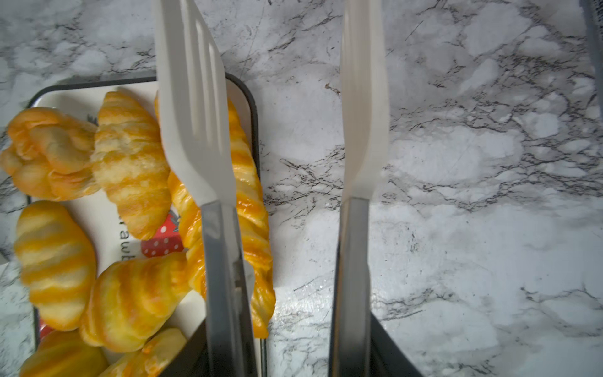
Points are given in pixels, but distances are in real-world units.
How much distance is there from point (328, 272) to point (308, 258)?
2.5cm

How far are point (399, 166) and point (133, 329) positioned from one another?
29.2cm

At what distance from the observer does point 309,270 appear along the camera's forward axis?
0.222 metres

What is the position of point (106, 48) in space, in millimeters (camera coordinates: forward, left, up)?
(242, 213, 143)

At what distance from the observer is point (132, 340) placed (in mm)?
198

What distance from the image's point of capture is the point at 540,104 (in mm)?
197

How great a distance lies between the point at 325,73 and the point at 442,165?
0.475 feet

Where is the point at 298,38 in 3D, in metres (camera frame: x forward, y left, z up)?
(0.219, -0.007, 0.139)

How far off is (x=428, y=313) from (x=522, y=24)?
272 mm

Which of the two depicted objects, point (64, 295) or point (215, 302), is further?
point (64, 295)

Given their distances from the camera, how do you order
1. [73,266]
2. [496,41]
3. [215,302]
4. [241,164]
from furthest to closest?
[73,266] > [496,41] > [241,164] > [215,302]

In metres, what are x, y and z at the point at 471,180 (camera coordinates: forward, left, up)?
(0.204, -0.174, 0.000)

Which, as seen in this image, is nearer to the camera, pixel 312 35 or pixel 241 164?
pixel 241 164

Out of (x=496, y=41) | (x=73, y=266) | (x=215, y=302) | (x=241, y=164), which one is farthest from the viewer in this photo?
(x=73, y=266)

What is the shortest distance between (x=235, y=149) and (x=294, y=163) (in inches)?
2.66

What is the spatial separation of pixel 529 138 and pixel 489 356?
20.0 cm

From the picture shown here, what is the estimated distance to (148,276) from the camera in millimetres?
202

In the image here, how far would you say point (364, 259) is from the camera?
0.212 feet

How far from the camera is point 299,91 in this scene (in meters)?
0.219

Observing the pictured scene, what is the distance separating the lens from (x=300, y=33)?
0.218 metres

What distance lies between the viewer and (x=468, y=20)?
202 millimetres

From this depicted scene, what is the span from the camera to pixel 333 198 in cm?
21.8

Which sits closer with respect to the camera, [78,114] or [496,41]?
[496,41]
